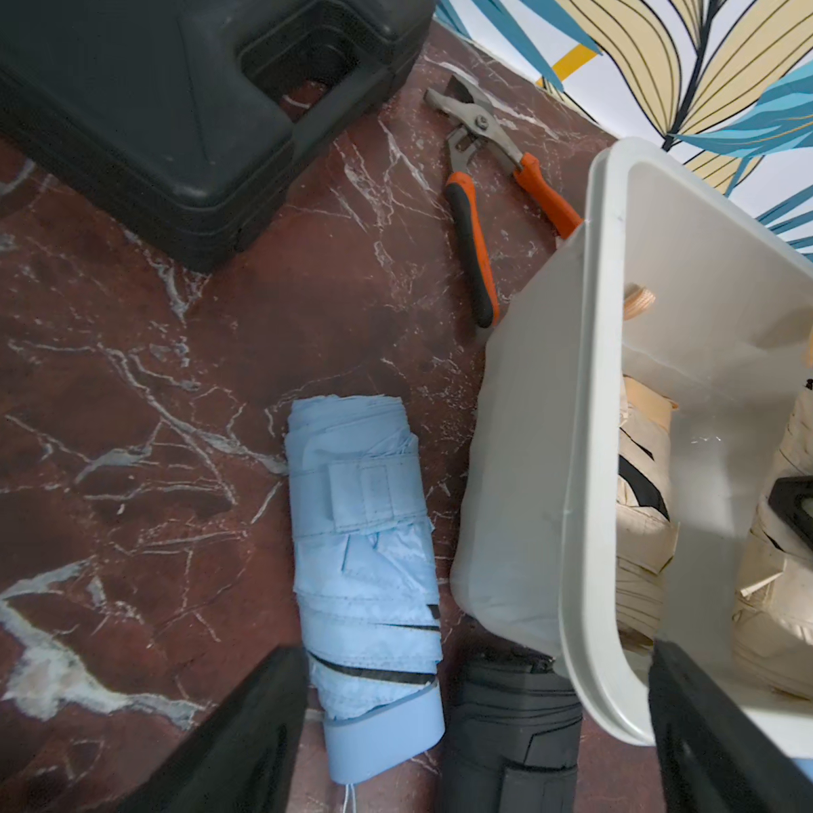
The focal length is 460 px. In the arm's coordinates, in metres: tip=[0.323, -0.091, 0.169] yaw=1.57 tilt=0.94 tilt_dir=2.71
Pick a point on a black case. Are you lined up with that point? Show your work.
Black case: pixel (133, 91)
Where the gripper would land if lowered vertically: (328, 623)
Gap right in the picture ~ -0.107 m
Gap up in the picture ~ 0.191 m
Picture right, in the arm's axes = (cos(yaw), sin(yaw)) = (cos(1.57), sin(1.57)) = (0.001, 1.000)
Picture up, in the arm's axes = (-sin(yaw), cos(yaw)) = (-1.000, 0.001)
Move = gap right * picture right + gap up * picture up = -0.107 * (0.001, 1.000) + 0.191 * (-1.000, 0.001) = (-0.191, -0.107) m
New position = tip + move = (0.323, -0.091) + (-0.191, -0.107) = (0.132, -0.198) m
Length of the move = sqrt((-0.191)**2 + (-0.107)**2) = 0.219 m
Lined up (within 0.02 m)? 0.219 >= 0.02, so no
